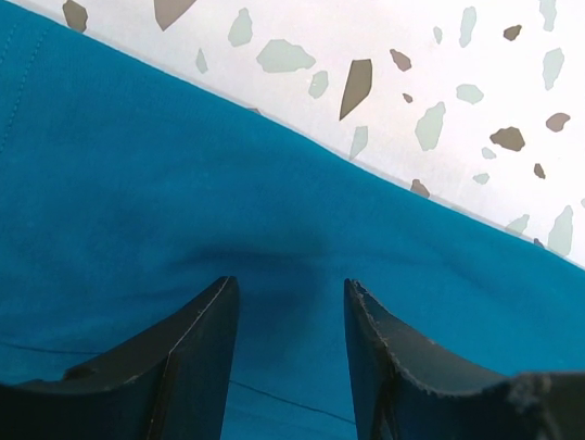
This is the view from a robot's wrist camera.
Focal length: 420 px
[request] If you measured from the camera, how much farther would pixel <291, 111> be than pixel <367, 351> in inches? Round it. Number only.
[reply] 3
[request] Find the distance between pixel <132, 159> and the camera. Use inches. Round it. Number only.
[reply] 6
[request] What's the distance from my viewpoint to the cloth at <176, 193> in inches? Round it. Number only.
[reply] 6
